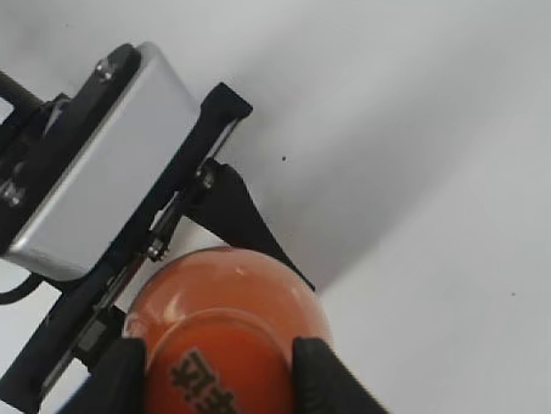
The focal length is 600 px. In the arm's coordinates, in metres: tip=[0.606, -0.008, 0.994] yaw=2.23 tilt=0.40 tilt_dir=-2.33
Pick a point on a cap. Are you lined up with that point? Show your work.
Cap: at (218, 401)
Where the gripper would land: (220, 385)
Error right in the image ≈ 0.000 m
Error up in the image ≈ 0.000 m
Image right, in the arm's axes = (cos(yaw), sin(yaw)) = (cos(2.23), sin(2.23)) = (-0.612, 0.790)
Image up, in the arm's axes = (-sin(yaw), cos(yaw)) = (-0.790, -0.612)
Move = error right * image right + error up * image up = 0.000 * (-0.612, 0.790) + 0.000 * (-0.790, -0.612) = (0.000, 0.000) m
Goal = tip + move = (0.606, -0.008) + (0.000, 0.000) = (0.606, -0.008) m
Length of the move = sqrt(0.000^2 + 0.000^2) = 0.000 m
Lined up (within 0.02 m)? 0.000 < 0.02, so yes
